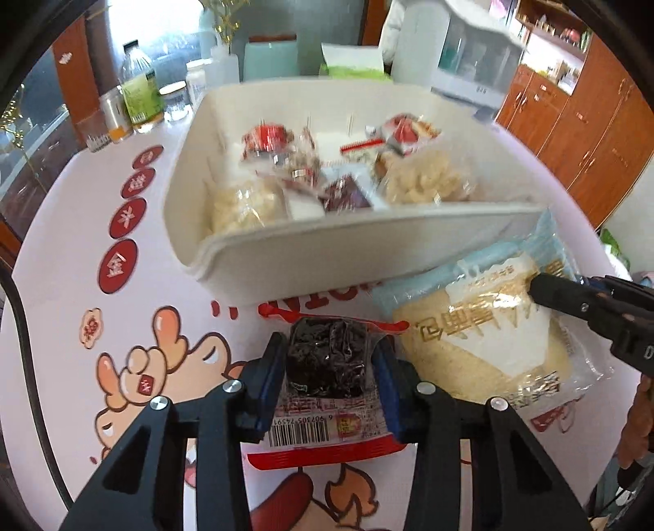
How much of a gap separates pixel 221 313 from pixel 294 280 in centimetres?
6.4

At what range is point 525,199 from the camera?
188mm

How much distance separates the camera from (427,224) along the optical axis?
132 mm

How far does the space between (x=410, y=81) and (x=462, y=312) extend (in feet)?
1.58

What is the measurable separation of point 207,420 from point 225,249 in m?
0.07

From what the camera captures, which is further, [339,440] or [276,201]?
[276,201]

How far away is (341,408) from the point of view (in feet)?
0.38

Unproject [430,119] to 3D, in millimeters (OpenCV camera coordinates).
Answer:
(153, -230, 291)

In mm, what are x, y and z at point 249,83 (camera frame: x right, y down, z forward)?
(-87, -221, 215)

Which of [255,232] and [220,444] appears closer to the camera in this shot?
[220,444]

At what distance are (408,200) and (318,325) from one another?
0.12m

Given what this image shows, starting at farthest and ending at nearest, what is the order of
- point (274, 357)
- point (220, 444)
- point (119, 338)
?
1. point (119, 338)
2. point (274, 357)
3. point (220, 444)

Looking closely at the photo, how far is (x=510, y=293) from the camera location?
11.9cm

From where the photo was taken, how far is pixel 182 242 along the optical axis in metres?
0.13

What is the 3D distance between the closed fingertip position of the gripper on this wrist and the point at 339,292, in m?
0.07

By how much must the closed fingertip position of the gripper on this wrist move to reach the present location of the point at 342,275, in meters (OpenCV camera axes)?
(0.012, -0.035, 0.040)

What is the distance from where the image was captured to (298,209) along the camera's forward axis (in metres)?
0.23

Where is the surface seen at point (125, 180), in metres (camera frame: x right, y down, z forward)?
(-0.277, -0.134, 0.248)

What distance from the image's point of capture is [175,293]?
0.18 meters

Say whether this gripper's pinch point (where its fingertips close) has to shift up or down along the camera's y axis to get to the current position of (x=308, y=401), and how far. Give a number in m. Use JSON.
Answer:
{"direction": "down", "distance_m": 0.028}

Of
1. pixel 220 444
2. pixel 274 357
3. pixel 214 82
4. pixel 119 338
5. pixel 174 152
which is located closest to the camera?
pixel 220 444

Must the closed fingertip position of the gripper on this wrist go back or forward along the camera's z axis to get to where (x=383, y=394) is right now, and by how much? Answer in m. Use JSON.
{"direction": "back", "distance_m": 0.041}

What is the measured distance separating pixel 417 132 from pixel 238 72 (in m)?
0.34

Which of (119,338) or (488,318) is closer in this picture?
(488,318)

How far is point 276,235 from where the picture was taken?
0.11m

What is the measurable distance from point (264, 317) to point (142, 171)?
0.926ft

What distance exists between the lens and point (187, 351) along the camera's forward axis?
0.16m
